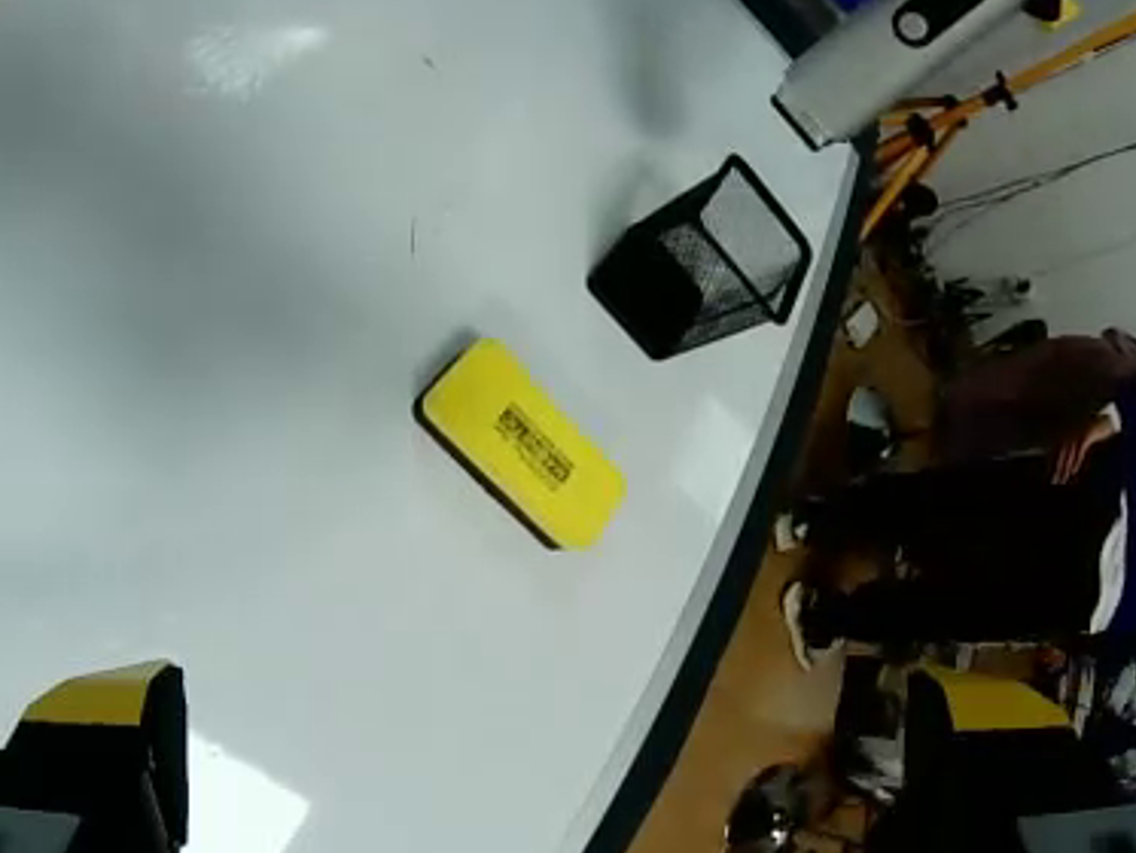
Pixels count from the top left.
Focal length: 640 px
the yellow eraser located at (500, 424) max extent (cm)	11
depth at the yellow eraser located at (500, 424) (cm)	30
